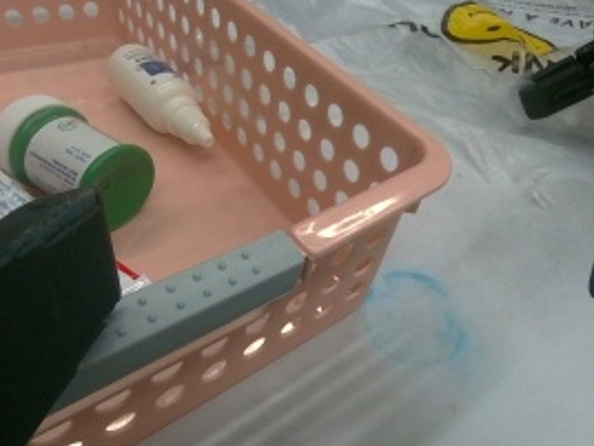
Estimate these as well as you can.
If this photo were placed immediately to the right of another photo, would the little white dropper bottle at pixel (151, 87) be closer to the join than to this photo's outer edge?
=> yes
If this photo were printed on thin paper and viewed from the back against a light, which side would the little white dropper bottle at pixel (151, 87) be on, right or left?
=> right
